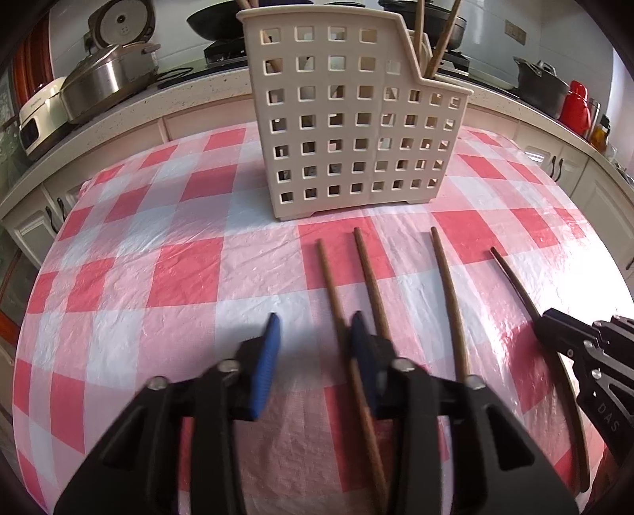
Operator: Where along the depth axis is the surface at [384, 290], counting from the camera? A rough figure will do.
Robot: 15 cm
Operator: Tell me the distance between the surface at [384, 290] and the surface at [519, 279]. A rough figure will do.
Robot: 12 cm
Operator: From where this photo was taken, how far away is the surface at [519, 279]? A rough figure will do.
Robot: 15 cm
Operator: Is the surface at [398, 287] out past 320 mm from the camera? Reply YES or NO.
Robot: NO
